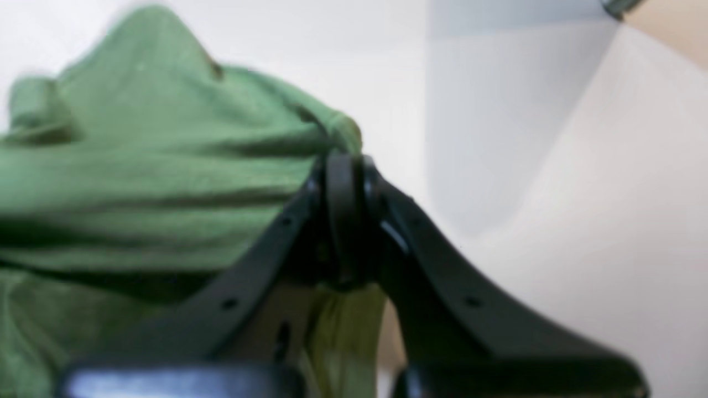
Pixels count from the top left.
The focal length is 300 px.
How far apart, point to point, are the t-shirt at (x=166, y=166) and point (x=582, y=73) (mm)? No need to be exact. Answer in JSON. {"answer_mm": 321}
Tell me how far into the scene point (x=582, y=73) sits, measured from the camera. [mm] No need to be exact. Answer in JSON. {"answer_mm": 255}
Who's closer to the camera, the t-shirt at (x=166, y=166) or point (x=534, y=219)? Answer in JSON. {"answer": "t-shirt at (x=166, y=166)"}
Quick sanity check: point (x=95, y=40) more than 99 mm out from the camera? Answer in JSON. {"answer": true}
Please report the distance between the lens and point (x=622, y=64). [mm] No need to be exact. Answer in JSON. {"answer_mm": 265}
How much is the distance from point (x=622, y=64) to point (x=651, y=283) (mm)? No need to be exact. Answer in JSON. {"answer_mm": 190}
